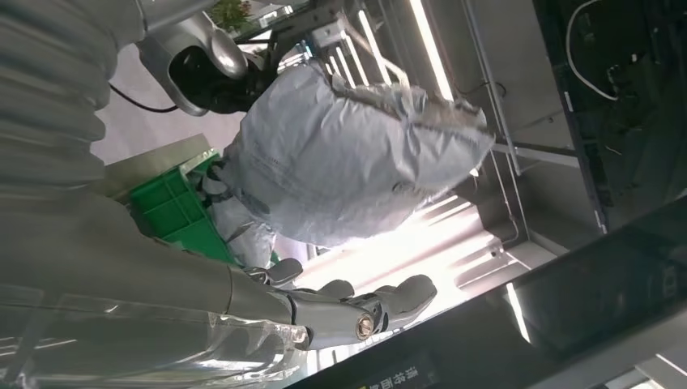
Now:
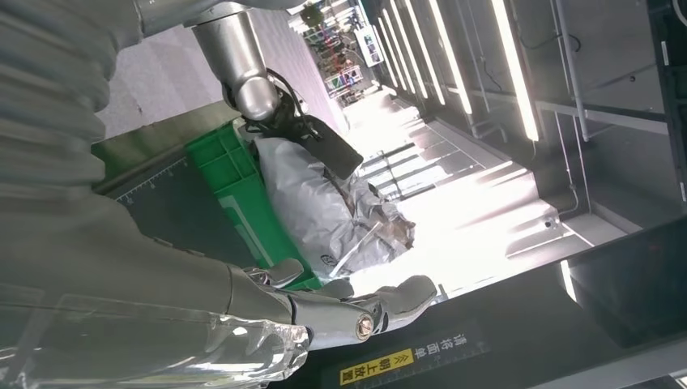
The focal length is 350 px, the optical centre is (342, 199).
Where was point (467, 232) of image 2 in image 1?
[420, 266]
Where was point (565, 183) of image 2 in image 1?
[505, 214]
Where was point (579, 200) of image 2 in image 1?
[519, 230]
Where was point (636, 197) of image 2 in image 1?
[565, 224]
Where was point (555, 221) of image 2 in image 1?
[499, 250]
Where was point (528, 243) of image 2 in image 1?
[477, 273]
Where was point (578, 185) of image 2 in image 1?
[516, 216]
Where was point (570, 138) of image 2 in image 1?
[506, 173]
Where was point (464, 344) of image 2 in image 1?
[416, 377]
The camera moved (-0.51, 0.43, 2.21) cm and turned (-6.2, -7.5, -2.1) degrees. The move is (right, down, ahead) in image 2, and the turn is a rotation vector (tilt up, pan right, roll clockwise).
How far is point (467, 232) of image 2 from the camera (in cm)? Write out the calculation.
Match in image 1: (420, 266)
Lens distortion: small
Corrected for the turn = (420, 266) rotated by (6.2, 7.5, 2.1) degrees = (466, 233)
Parallax in x = 466 - 467 = -1 px, too small to triangulate
Depth by eye: about 378.1 cm
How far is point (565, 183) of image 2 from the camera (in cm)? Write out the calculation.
Match in image 1: (505, 214)
Lens distortion: small
Corrected for the turn = (505, 214) rotated by (6.2, 7.5, 2.1) degrees = (565, 183)
Parallax in x = 565 - 565 = 0 px, too small to triangulate
Depth by eye: about 364.8 cm
